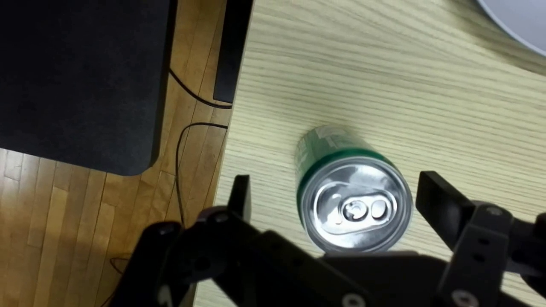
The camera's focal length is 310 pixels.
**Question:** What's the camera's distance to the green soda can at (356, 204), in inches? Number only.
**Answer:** 6.0

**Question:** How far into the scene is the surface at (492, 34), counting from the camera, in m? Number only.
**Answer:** 0.225

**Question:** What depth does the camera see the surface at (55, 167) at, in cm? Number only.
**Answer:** 108.4

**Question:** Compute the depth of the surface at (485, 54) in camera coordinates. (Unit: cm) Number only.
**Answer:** 22.9

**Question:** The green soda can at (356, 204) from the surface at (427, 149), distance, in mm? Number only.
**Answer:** 128

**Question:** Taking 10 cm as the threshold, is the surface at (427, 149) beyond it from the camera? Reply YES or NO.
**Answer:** YES.

